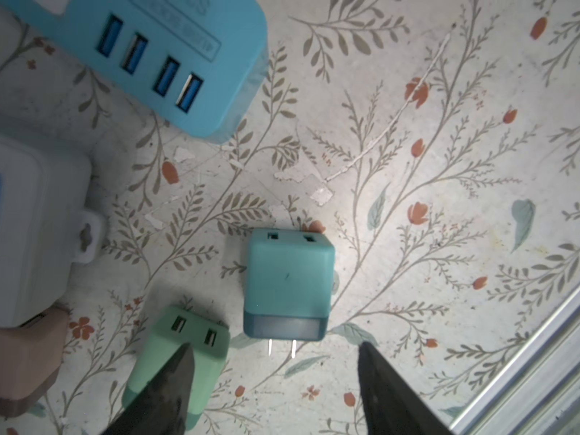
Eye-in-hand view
<question>What's the depth to the green plug near (190, 331)? Use a full sentence.</question>
<answer>As far as I can tell, the green plug near (190, 331) is 12.5 centimetres from the camera.</answer>
<question>Which is the more faraway one, the point at (386, 387) or the loose teal plug near (288, 282)? Use a full sentence.</question>
<answer>Of the two, the point at (386, 387) and the loose teal plug near (288, 282), the farther is the loose teal plug near (288, 282).</answer>
<question>distance between the loose teal plug near (288, 282) and the point at (61, 417)? Use a full sentence.</question>
<answer>A straight line from the loose teal plug near (288, 282) to the point at (61, 417) would be 17.4 centimetres long.</answer>
<question>For this image, is the point at (127, 107) less than 8 centimetres away from the camera? Reply YES or NO.</question>
<answer>NO</answer>
